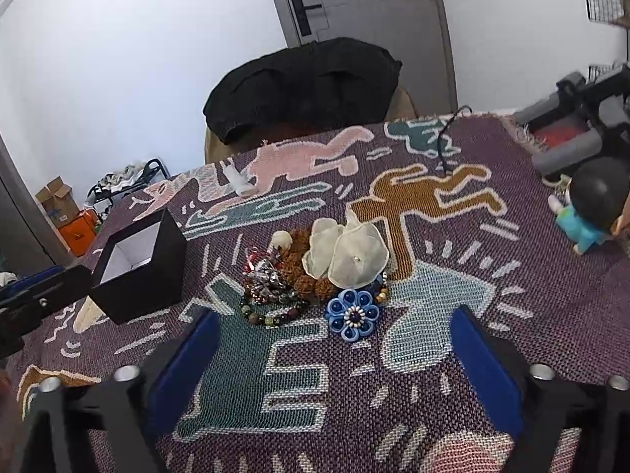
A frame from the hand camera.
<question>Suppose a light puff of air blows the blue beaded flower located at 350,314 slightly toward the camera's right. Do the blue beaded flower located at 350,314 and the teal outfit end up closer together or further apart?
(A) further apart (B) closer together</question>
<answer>(B)</answer>
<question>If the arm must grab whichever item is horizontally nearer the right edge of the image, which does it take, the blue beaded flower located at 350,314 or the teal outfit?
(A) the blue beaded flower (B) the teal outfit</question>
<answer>(B)</answer>
